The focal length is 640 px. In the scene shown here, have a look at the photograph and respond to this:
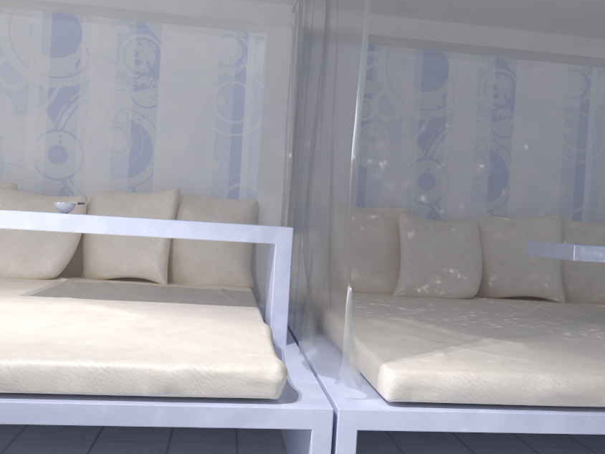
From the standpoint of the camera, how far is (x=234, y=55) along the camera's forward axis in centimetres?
379

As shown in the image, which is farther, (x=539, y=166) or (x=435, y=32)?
(x=539, y=166)

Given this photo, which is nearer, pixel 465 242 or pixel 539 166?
pixel 465 242

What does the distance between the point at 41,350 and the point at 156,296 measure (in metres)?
1.16

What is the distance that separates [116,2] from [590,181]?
3.08m

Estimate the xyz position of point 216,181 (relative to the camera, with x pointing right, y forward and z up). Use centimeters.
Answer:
(-51, 379, 27)

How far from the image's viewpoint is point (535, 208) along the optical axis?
13.2 ft

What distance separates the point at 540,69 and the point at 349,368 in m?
3.05

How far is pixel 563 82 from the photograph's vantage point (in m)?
4.05

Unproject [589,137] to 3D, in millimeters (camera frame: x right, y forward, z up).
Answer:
(1848, 4075, 577)

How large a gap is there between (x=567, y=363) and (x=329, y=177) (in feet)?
3.00

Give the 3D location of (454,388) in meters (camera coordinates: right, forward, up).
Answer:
(0.40, 1.68, -0.43)

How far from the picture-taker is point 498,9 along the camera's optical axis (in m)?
3.48

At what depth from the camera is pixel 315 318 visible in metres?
1.99

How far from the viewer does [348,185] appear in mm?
1657

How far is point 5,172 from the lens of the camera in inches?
143

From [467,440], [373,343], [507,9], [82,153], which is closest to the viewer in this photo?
[373,343]

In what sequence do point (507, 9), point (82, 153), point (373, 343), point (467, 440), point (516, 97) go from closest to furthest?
point (373, 343) < point (467, 440) < point (507, 9) < point (82, 153) < point (516, 97)

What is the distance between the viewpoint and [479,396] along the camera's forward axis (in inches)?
66.5

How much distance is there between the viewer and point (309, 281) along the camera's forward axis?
85.1 inches

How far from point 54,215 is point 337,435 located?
1335 mm

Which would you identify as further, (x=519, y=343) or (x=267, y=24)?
(x=267, y=24)

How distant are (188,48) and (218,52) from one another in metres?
0.18
